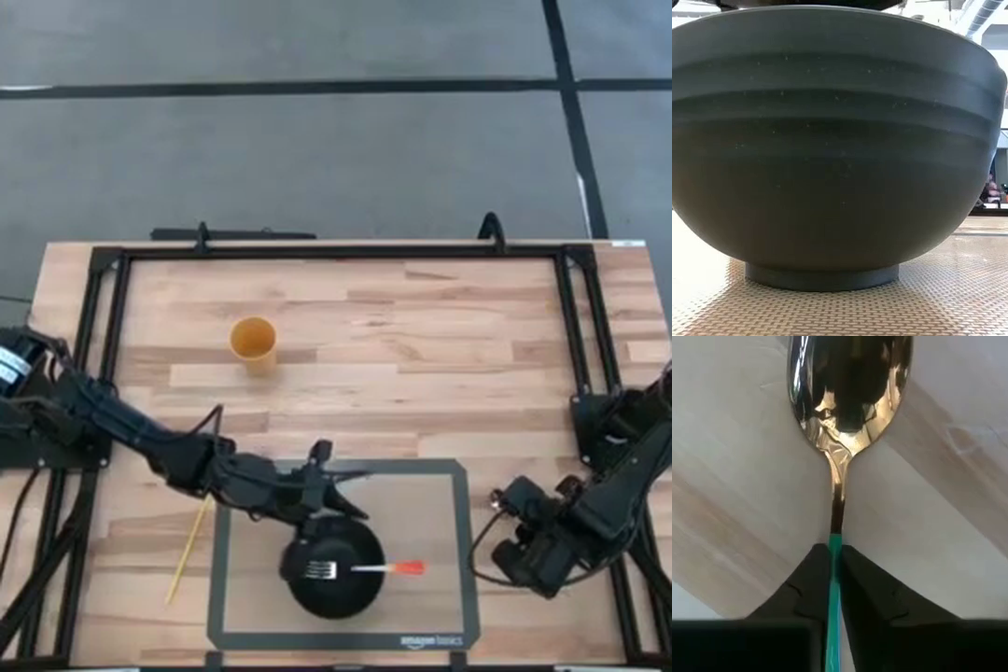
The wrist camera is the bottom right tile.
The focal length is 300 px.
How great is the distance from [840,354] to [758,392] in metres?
0.03

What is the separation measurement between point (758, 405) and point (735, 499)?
32 millimetres

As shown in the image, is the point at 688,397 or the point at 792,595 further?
the point at 688,397

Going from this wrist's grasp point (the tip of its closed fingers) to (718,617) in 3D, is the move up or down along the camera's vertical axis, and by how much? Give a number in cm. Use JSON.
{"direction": "down", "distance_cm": 2.4}

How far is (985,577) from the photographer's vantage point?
0.370 feet

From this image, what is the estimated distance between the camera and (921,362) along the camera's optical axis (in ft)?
0.30

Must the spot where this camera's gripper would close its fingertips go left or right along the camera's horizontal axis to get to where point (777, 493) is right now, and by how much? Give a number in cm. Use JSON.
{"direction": "left", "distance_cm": 1.9}

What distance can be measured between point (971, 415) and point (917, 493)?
2.8 centimetres

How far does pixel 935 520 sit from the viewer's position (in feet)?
0.35

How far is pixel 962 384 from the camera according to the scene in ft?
0.31

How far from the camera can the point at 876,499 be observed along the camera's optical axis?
103 mm

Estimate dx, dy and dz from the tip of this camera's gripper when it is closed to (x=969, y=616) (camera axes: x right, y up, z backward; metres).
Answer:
(0.050, -0.022, -0.007)

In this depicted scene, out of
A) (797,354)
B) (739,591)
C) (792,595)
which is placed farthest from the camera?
(739,591)

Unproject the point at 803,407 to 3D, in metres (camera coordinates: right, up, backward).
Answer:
(-0.011, 0.030, -0.092)

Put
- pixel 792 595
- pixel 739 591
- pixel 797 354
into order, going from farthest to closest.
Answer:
pixel 739 591 > pixel 797 354 > pixel 792 595

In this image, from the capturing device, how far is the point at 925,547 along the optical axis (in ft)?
0.35

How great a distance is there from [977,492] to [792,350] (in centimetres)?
7.4

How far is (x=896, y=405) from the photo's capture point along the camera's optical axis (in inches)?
3.71

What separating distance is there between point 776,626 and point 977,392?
0.09 m

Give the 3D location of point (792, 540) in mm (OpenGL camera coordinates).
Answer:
(-17, -13, -105)

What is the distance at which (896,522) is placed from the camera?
0.10m

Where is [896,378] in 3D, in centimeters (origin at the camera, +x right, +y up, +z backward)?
(1.7, 3.7, -9.2)

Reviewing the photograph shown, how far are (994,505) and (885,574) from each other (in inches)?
1.95

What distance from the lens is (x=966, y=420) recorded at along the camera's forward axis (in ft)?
0.32

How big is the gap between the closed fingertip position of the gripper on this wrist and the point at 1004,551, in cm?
5.9
